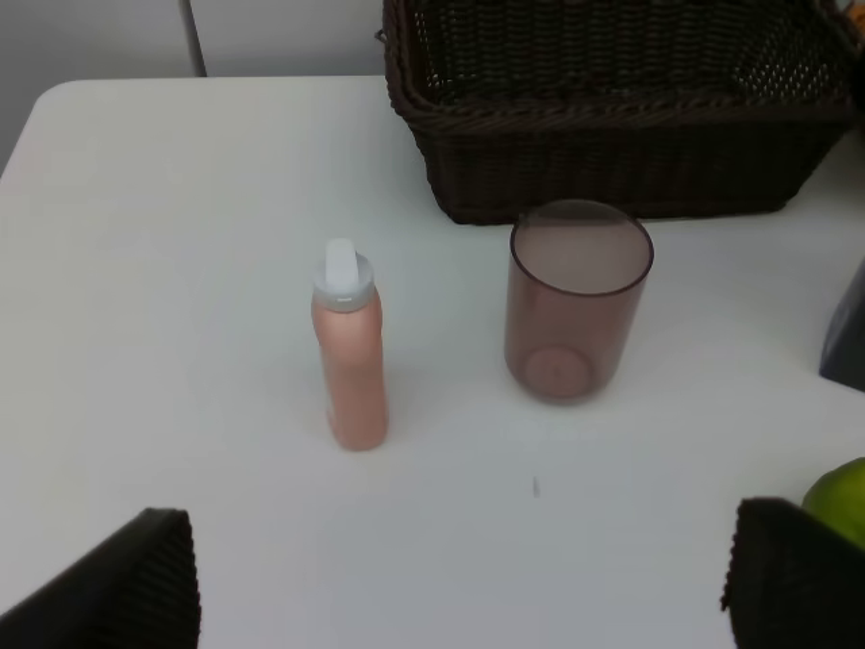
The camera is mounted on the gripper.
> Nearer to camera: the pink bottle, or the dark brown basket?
The pink bottle is closer to the camera.
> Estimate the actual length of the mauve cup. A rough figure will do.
About 106 millimeters.
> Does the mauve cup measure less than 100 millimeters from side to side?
Yes
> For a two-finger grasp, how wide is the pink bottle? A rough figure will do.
About 29 millimeters across.
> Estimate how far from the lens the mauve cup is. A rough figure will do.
Approximately 439 millimeters.
